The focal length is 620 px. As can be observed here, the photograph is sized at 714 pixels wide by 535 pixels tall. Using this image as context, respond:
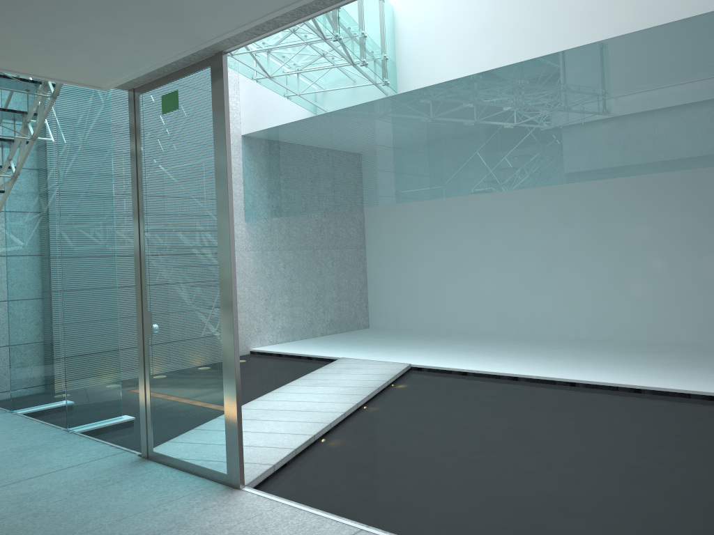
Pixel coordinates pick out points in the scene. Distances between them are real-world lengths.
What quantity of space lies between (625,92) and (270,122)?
4.05 m

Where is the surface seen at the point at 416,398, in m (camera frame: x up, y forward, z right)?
(-1.18, 4.80, 0.46)

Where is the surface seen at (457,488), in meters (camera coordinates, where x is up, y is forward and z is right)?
(-1.14, 2.90, 0.47)

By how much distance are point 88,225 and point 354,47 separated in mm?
2419

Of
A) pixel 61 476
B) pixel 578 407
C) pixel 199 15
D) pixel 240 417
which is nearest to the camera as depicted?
pixel 199 15

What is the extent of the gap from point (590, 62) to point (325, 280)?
4.85 m

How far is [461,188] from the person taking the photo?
5619 millimetres

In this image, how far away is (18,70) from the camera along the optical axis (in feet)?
9.58

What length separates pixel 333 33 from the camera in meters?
4.41

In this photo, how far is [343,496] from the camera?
113 inches

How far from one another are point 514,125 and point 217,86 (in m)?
3.10

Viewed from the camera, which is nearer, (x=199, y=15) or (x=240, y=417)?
(x=199, y=15)

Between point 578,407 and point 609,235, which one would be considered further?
point 609,235

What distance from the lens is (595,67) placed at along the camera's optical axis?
481cm

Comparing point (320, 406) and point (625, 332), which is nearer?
point (320, 406)

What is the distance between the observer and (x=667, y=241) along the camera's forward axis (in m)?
6.61

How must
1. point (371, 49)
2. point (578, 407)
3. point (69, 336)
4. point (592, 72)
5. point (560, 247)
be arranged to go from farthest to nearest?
point (560, 247) → point (371, 49) → point (592, 72) → point (578, 407) → point (69, 336)

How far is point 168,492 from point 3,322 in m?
2.68

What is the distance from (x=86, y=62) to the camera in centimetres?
285

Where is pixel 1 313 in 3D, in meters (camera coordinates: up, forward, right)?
(-0.52, 4.77, -2.75)

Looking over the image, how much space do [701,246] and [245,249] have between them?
509 cm

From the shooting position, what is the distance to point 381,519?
102 inches

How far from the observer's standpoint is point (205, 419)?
303cm
